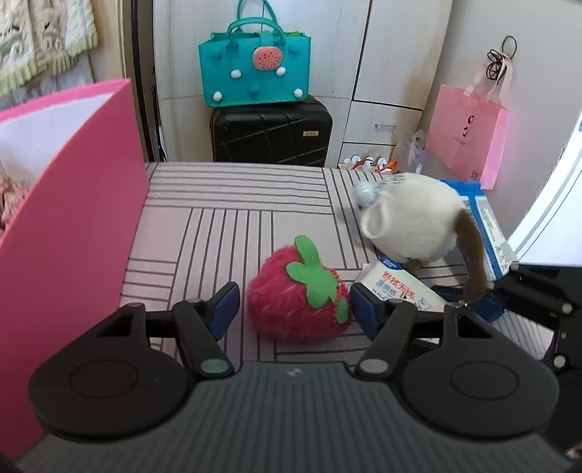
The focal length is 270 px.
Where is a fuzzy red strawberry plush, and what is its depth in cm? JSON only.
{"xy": [298, 299], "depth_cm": 13.4}
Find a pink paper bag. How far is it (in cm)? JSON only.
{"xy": [467, 132], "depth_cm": 68.2}
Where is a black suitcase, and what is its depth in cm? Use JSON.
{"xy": [294, 132], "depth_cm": 74.0}
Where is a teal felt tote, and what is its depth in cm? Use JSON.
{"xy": [261, 66], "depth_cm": 61.3}
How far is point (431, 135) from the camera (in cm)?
85.0
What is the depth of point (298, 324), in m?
0.135
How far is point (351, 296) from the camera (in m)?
0.139
